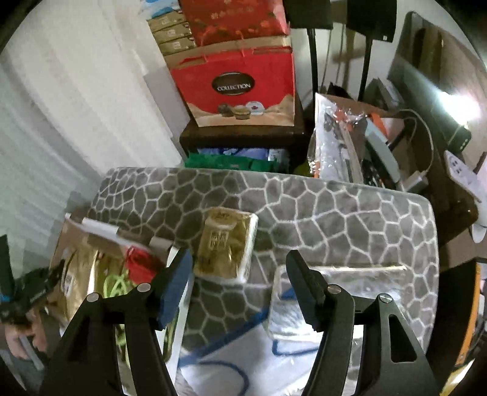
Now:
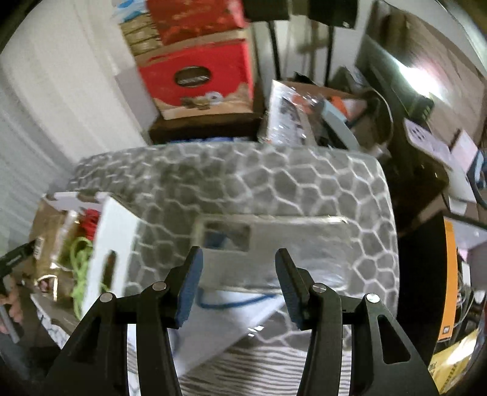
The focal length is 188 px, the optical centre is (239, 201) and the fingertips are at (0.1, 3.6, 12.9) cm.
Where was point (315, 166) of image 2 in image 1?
[382, 210]
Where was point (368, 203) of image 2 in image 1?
[421, 248]
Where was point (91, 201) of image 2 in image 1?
[136, 239]
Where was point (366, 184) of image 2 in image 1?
[421, 229]
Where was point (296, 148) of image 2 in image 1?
[366, 189]
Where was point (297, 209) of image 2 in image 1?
[368, 258]
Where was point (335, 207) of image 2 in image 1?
[397, 254]
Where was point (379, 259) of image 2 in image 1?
[424, 300]
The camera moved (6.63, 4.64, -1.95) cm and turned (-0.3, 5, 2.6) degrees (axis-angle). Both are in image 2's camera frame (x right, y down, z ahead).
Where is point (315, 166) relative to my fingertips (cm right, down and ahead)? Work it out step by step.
Match in image 1: (382, 210)
Lens distortion: too large to triangulate
Depth ~ 21.7 cm
Right of the camera ~ 9.4 cm
Down from the camera ~ -4.4 cm
From the fingertips = (right, down, depth) - fingertips = (9.4, -4.4, 21.7) - (0.1, 3.6, 12.9) = (9.3, -8.0, 8.8) cm
Is that point where the fingertips would close? no
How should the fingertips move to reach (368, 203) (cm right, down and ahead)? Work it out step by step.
Match in image 1: (421, 248)
Lens distortion: too large to triangulate
Depth ~ 18.5 cm
Right of the camera ~ 15.3 cm
Down from the camera ~ 0.1 cm
From the fingertips = (right, down, depth) - fingertips = (15.3, 0.1, 18.5) - (0.1, 3.6, 12.9) = (15.2, -3.5, 5.6) cm
Is that point where the fingertips would close? no
